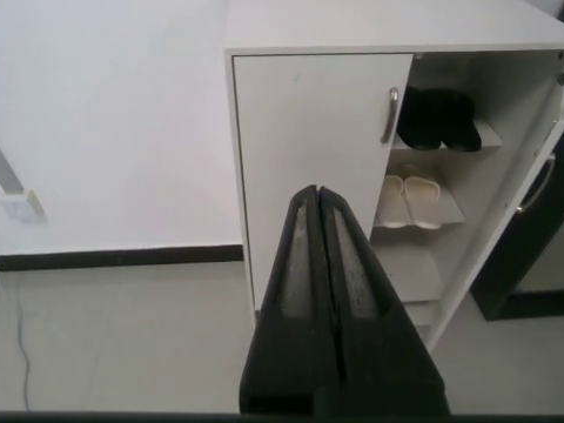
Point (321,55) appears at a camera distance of 52 centimetres.
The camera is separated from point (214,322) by 113 centimetres.
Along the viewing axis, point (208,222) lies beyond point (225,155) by 18 centimetres.
